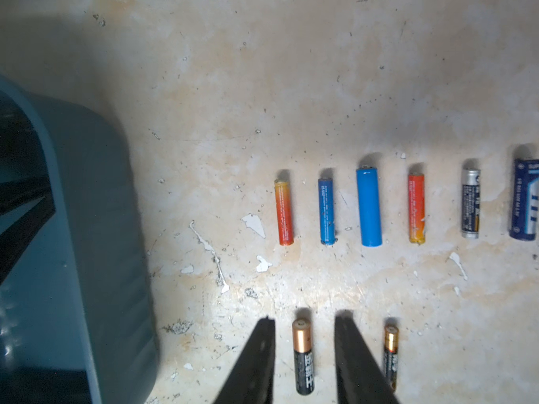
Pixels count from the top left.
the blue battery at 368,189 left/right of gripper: right
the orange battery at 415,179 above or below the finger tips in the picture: above
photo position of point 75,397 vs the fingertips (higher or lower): lower
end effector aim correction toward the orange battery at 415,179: 7.8 cm to the right / 1.3 cm up
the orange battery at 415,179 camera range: 17.2 cm
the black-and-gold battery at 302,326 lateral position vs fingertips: 0.6 cm to the right
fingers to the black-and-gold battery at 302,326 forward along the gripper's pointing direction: 6.5 cm
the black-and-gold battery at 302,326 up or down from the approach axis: down
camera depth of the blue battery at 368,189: 17.2 cm
